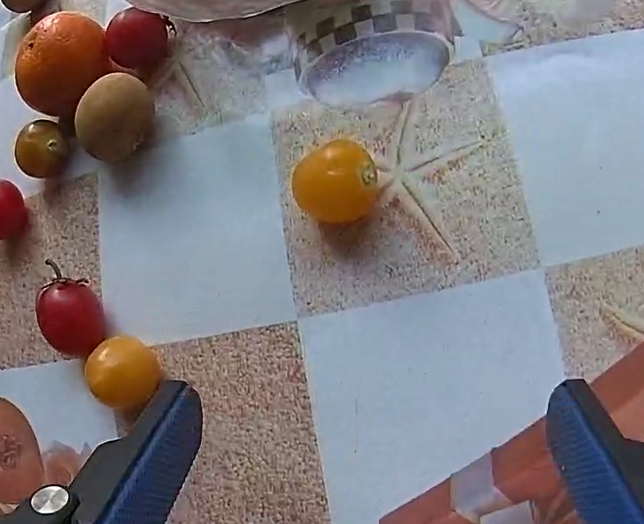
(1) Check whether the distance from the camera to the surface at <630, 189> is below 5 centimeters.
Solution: no
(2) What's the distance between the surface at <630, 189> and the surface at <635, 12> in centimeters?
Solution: 5.9
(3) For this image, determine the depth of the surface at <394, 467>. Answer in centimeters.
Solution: 13.1
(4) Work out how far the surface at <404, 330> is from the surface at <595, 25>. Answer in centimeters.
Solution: 10.6
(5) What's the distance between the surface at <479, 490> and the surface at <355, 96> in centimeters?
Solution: 11.4
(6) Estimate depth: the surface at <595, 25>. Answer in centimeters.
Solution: 13.5
